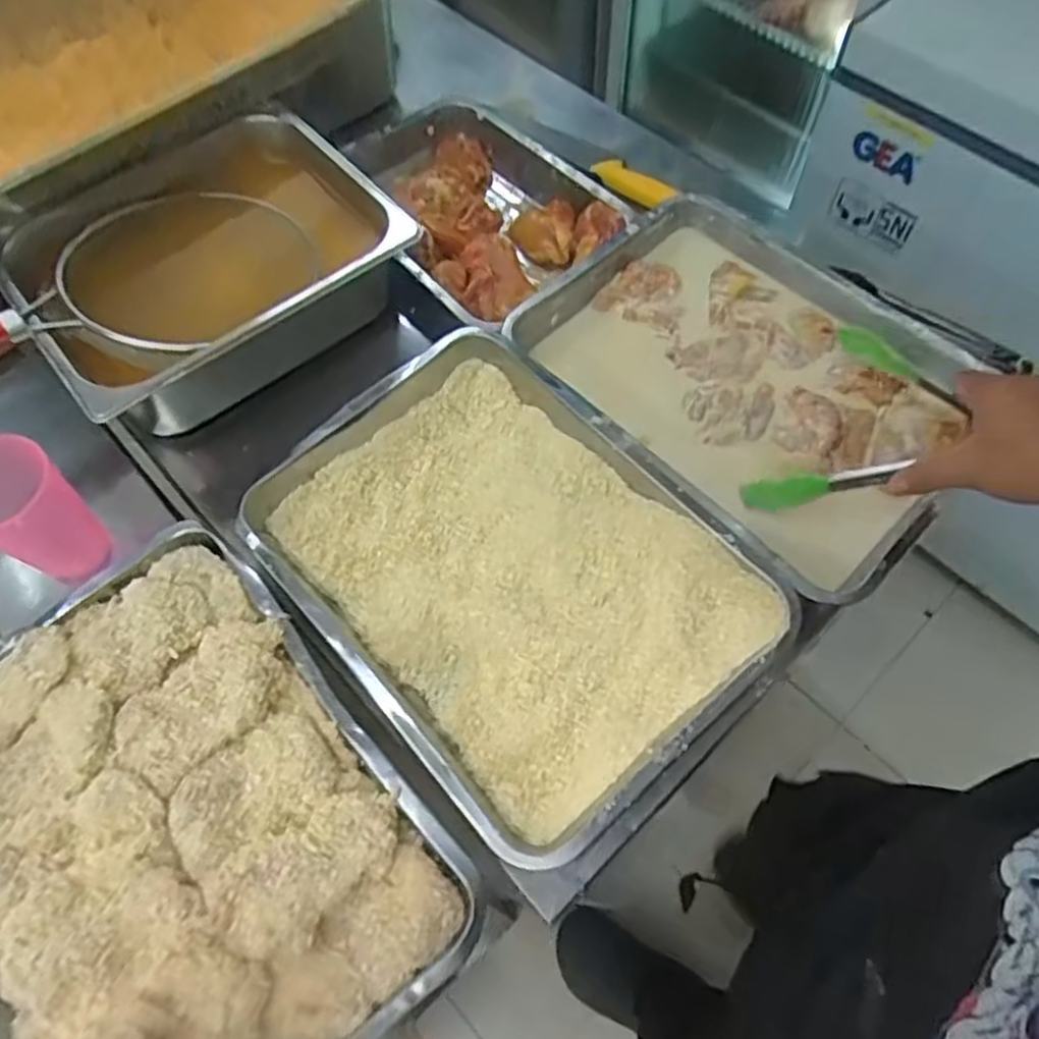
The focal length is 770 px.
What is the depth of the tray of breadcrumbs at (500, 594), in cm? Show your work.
Endpoints: (336, 413), (677, 757)
Physical size ≈ 39.2 cm
Size in pixels = sqrt((677 - 336)^2 + (757 - 413)^2) = 484 px
Depth = focal length * physical size / size in pixels = 770 * 39.2 / 484 = 62.4 cm
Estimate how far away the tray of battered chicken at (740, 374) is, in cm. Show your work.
Endpoints: (596, 252), (932, 524)
Physical size ≈ 39.0 cm
Size in pixels = sqrt((932 - 596)^2 + (524 - 252)^2) = 432 px
Depth = focal length * physical size / size in pixels = 770 * 39.0 / 432 = 69.5 cm
